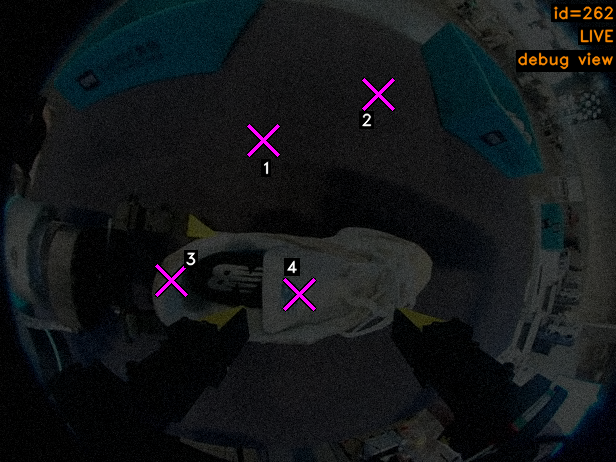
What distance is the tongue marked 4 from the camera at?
5.2 in
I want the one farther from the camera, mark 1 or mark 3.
mark 1
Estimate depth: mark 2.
10.4 in
